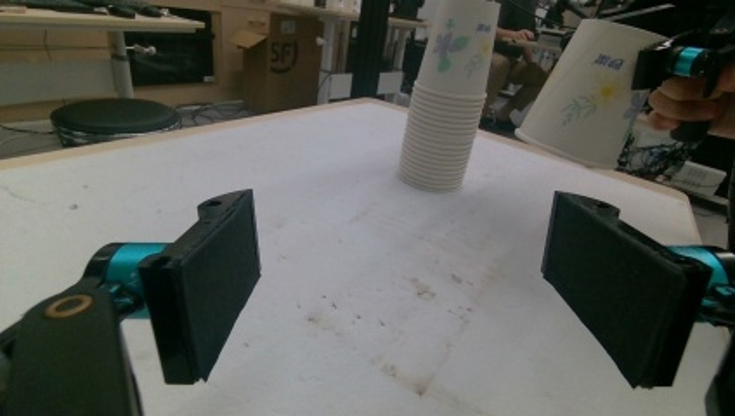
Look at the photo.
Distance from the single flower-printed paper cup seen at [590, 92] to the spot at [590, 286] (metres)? 0.195 metres
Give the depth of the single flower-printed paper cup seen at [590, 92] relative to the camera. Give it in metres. 0.234 metres
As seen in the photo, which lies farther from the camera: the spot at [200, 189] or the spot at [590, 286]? the spot at [200, 189]
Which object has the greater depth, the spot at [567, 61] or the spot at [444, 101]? the spot at [444, 101]
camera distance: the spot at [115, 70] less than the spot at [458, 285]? no
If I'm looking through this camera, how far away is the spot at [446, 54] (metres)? 0.336 metres
